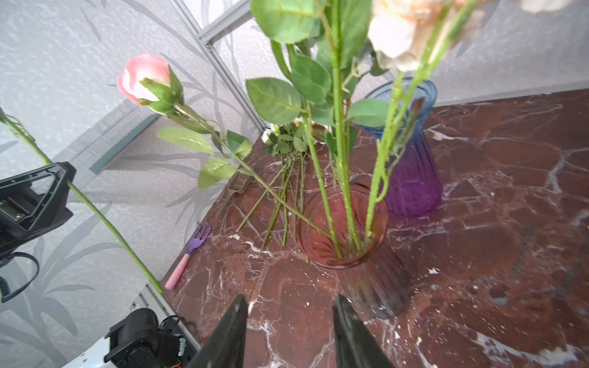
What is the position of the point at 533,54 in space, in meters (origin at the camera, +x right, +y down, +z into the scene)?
(0.489, -0.243, 0.411)

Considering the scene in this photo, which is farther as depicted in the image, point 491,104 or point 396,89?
point 491,104

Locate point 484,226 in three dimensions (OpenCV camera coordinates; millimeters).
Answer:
(323, 62, 338)

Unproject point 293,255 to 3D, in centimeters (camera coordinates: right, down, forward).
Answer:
(1.7, 15.4, 48.8)

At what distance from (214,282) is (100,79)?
0.624m

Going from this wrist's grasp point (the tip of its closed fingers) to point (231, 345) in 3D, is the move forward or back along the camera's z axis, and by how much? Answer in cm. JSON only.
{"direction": "back", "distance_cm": 2.6}

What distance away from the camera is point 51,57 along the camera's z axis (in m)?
0.516

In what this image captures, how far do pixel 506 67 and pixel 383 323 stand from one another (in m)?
0.556

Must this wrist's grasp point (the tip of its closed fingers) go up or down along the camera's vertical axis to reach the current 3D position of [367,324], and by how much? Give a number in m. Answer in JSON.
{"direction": "down", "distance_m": 0.164}

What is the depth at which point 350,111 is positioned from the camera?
0.183 m

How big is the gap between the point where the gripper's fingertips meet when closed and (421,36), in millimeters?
150

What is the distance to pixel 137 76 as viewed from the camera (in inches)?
8.52

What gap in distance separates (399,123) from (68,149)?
30.41 inches

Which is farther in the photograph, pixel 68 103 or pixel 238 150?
pixel 68 103

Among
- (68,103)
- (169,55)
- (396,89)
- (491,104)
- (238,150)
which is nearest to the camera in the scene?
(396,89)

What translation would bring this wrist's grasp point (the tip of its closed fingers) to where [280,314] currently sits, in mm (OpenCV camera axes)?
(-11, 195, 328)

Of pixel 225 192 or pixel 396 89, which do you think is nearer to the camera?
pixel 396 89

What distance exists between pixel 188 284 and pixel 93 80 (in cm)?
60.1

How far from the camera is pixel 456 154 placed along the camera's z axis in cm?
43.1

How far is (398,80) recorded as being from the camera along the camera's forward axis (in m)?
0.134

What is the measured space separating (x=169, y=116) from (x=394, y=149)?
22.4 cm

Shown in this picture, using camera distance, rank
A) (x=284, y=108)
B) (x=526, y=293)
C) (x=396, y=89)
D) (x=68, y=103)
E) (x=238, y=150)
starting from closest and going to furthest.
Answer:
1. (x=396, y=89)
2. (x=284, y=108)
3. (x=238, y=150)
4. (x=526, y=293)
5. (x=68, y=103)

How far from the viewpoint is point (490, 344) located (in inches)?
10.41

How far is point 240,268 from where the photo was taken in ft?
1.795

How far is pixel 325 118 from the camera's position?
0.665ft

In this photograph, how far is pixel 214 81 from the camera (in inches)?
32.72

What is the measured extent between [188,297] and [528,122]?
33.91 inches
